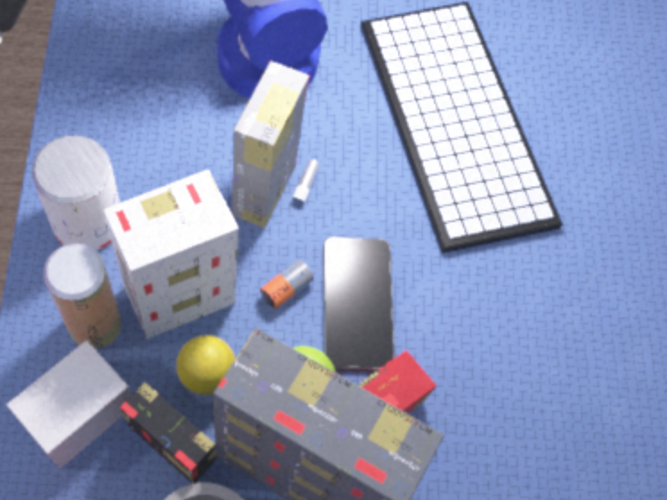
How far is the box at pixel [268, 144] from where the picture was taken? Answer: 75.2cm
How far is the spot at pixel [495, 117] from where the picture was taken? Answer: 96.5cm
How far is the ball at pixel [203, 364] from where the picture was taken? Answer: 75.8cm
